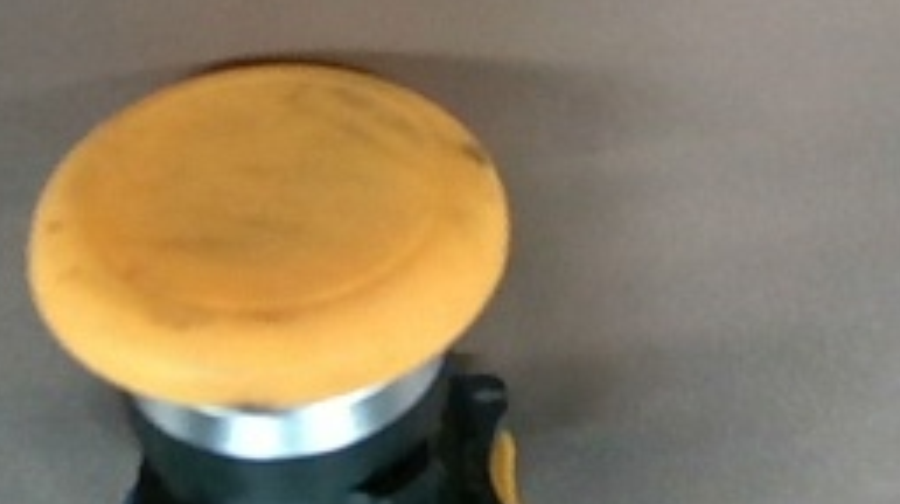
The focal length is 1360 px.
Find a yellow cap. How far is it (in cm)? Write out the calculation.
Position in the image: (264, 236)
Edges: (33, 236), (506, 236)
Apparent size = 506 - 33 = 473 px
True size ≈ 3.8 cm
Distance from the camera = focal length × true size / apparent size = 1360 × 3.8 / 473 = 10.9 cm
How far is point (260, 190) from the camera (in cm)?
11.0
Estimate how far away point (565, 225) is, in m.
0.140
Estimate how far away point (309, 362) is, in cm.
10.2
